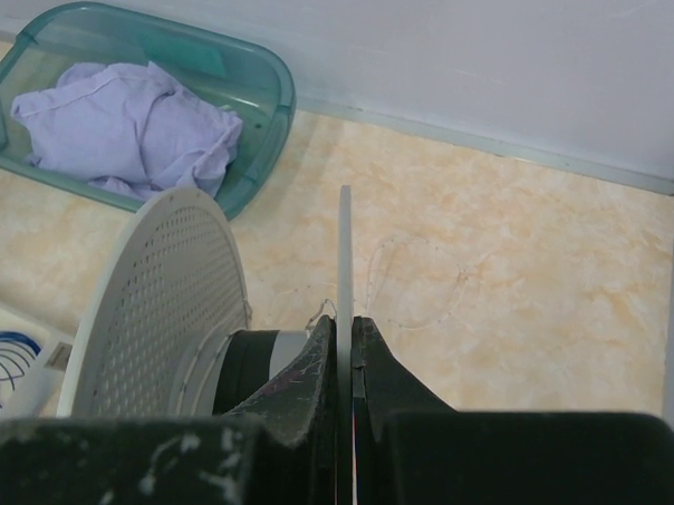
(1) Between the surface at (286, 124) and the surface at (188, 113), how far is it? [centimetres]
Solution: roughly 11.9 centimetres
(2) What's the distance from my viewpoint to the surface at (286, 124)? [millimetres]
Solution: Its depth is about 567 millimetres.
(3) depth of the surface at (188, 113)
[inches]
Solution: I'd estimate 22.9 inches.
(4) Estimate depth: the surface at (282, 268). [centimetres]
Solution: Roughly 58.4 centimetres from the viewpoint.
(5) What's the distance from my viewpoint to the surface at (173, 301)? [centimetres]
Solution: 17.2 centimetres from the camera.
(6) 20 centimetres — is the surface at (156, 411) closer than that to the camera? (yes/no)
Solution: yes
